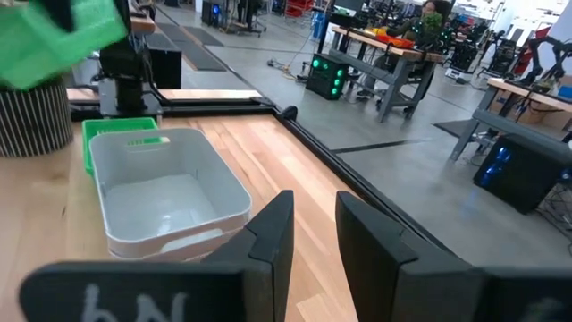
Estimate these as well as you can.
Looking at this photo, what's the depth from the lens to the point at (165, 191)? It's 0.47 m away.
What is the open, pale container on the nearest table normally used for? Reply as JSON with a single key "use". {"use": "holding and storing small items"}
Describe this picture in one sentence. A gripper's dark fingers point over a wooden table holding a pale bin and a green one, with workbenches and equipment across a large workshop behind.
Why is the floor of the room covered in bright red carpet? The floor isn't red carpet; it's a smooth grey surface.
